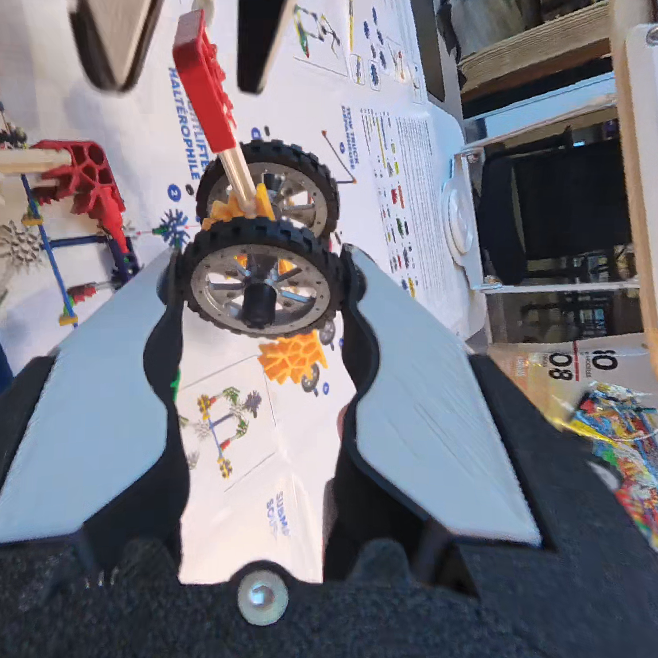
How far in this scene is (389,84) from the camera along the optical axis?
0.354 meters

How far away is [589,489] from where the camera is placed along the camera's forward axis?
0.248ft

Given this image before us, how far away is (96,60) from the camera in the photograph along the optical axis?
0.077m

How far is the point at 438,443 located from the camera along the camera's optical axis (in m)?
0.079

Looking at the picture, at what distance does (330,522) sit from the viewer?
24.9 centimetres

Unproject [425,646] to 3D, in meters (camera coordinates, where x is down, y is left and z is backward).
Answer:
(0.032, -0.009, -0.052)

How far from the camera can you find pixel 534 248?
7.450 ft

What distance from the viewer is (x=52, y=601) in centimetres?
5.3

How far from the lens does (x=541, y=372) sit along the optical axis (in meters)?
0.496

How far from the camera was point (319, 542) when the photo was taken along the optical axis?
240 millimetres
